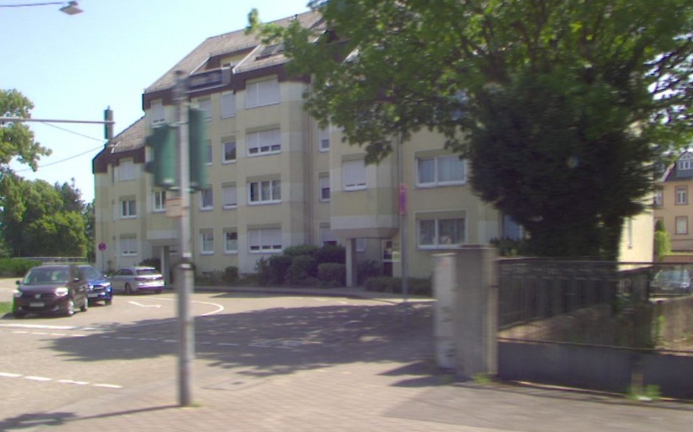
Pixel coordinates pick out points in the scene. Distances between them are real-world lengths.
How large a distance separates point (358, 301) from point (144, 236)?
28.5 metres

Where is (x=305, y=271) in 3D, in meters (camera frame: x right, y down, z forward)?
(-2.05, 2.63, 33.48)

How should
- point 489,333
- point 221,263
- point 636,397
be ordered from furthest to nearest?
1. point 221,263
2. point 489,333
3. point 636,397

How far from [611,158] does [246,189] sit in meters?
27.8

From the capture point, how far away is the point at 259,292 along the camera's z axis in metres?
32.5

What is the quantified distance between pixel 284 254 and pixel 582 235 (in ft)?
76.4

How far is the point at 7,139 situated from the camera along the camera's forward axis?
223 feet

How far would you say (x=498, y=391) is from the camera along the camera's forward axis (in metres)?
7.48

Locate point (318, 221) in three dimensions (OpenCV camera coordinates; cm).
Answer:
(-164, 32, 3848)

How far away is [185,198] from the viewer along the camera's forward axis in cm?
711

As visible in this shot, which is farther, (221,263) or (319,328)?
(221,263)

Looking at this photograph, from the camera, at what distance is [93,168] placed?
54042 mm

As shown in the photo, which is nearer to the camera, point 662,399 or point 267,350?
point 662,399

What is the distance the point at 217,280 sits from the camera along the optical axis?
39795mm

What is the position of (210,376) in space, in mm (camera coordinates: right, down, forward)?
(-1887, 2131, 9175)

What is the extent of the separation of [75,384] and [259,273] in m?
27.7

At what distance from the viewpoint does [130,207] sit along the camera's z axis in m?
50.0

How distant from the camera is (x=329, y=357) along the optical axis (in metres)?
10.7

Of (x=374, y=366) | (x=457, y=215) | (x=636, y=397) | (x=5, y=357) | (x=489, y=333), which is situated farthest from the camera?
(x=457, y=215)

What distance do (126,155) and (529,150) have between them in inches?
1621

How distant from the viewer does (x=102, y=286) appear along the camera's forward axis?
88.6 ft

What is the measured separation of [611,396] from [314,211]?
31.9 metres

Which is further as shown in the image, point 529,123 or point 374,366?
point 529,123
